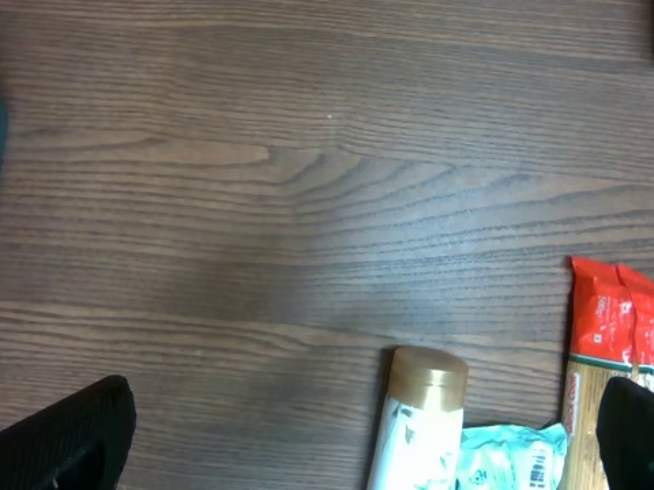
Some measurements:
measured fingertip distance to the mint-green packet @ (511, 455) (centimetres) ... 23.3
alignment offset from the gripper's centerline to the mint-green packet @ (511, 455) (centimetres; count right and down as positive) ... [9.8, 17.2]
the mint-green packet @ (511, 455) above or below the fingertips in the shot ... below
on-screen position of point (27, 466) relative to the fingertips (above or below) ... below
